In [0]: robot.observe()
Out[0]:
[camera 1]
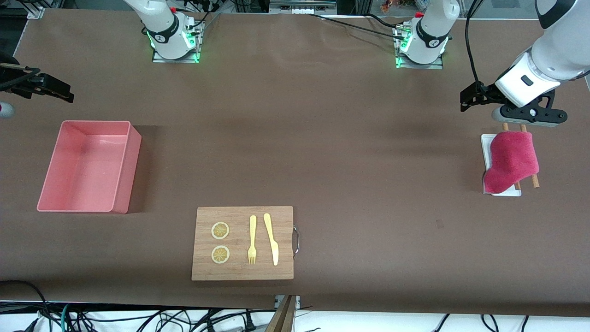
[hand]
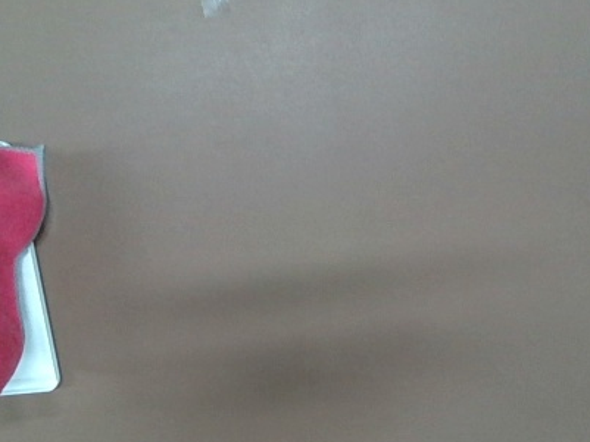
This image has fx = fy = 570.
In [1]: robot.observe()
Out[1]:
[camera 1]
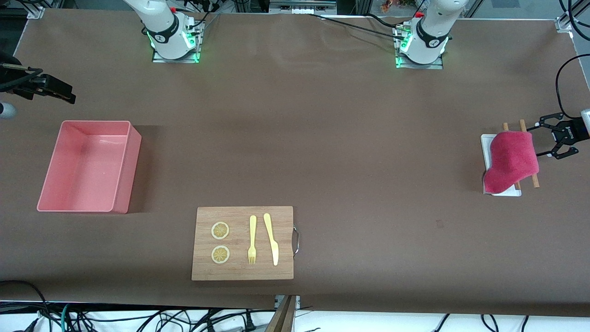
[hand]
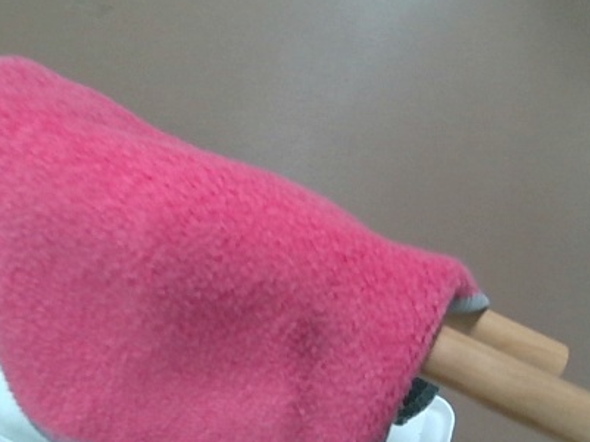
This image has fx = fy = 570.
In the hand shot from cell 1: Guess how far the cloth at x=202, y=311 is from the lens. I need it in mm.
138 millimeters, roughly.
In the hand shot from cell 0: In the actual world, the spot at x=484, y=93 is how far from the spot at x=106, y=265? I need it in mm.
That's roughly 376 millimeters.
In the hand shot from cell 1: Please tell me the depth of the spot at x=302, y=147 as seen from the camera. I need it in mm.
It's roughly 394 millimeters from the lens.
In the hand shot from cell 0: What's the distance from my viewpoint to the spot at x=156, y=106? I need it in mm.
Approximately 511 millimeters.
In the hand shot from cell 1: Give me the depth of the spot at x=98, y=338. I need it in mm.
The depth is 146 millimeters.
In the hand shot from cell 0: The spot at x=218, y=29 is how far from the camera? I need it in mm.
Maybe 502 millimeters.
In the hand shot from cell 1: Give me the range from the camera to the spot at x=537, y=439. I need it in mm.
Its depth is about 274 millimeters.
